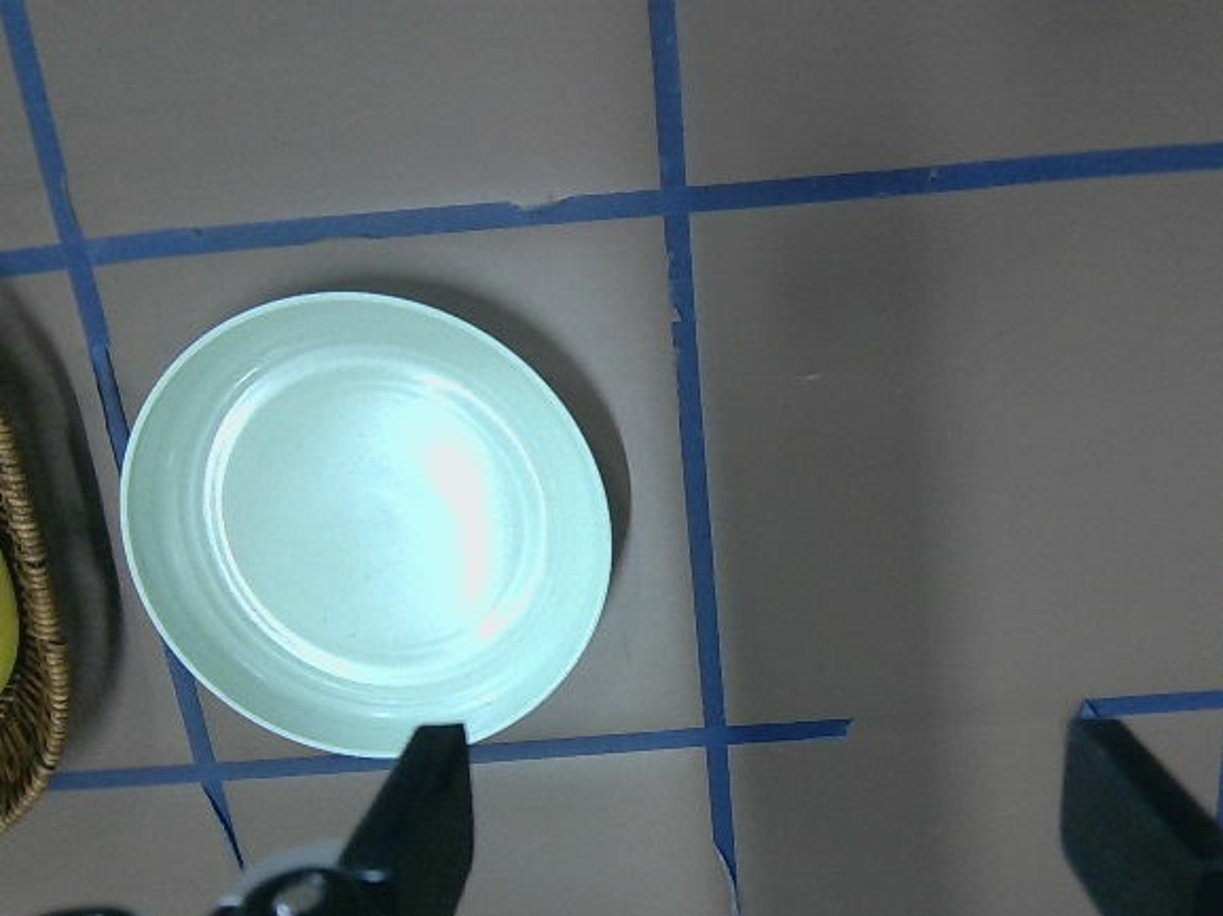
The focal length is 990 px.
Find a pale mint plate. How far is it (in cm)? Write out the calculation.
Pixel: (369, 527)
Endpoints: (131, 567), (599, 478)
Size in pixels = sqrt((599 - 131)**2 + (567 - 478)**2) = 476 px
True size ~ 19.5 cm
Distance from the camera = focal length * true size / size in pixels = 990 * 19.5 / 476 = 40.6 cm
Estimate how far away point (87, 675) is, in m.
0.447
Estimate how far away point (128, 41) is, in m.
0.367
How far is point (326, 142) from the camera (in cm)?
37.7
